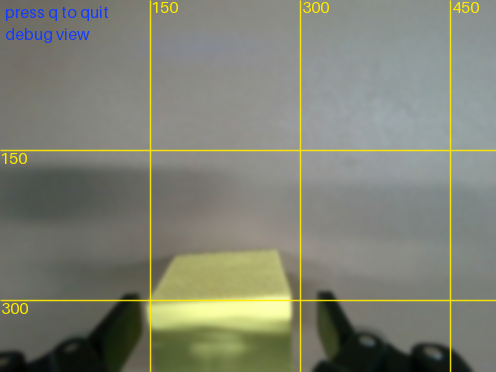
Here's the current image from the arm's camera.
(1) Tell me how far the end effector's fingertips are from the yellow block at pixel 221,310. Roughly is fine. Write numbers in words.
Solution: Two inches
